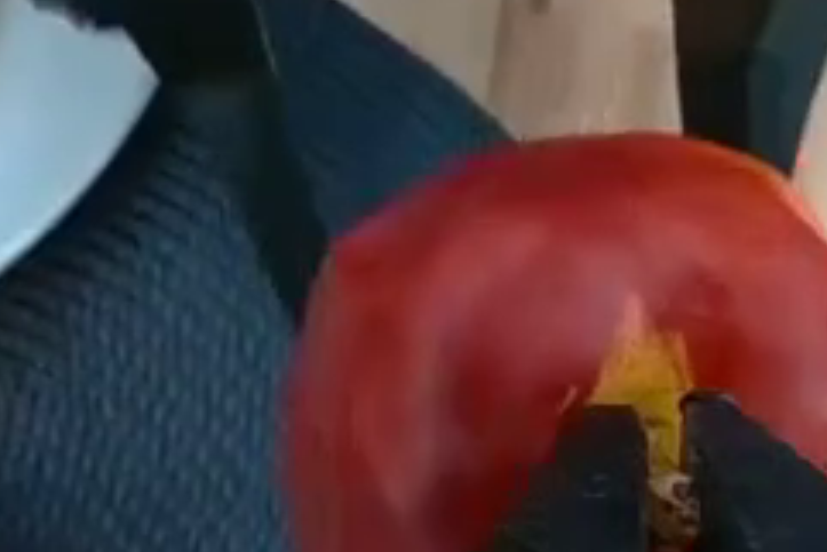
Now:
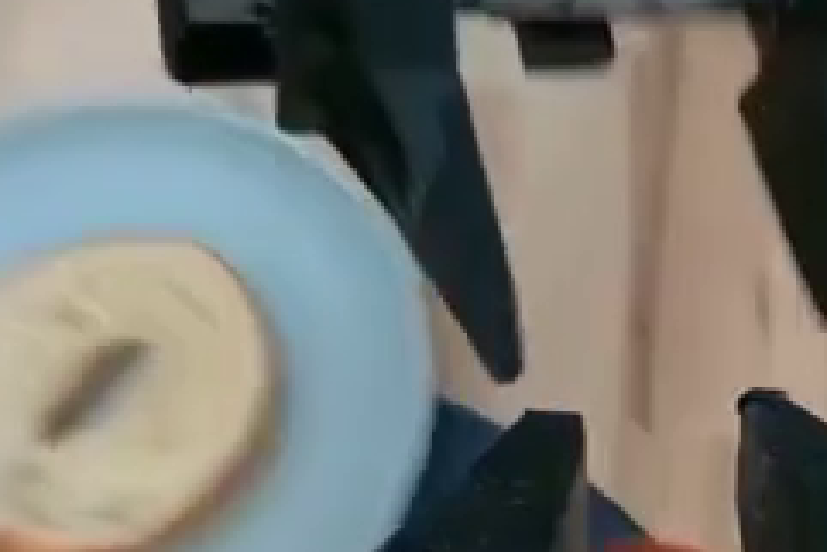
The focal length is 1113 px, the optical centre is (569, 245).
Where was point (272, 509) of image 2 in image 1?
out of view
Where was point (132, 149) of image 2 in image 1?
out of view
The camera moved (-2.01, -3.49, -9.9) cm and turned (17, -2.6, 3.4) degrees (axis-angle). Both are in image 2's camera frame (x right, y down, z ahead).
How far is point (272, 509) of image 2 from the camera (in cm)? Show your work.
Match in image 1: out of view, so can't triangulate
Estimated depth ≈ 31.1 cm
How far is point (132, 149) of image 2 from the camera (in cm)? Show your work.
Match in image 1: out of view, so can't triangulate
Estimated depth ≈ 35.2 cm
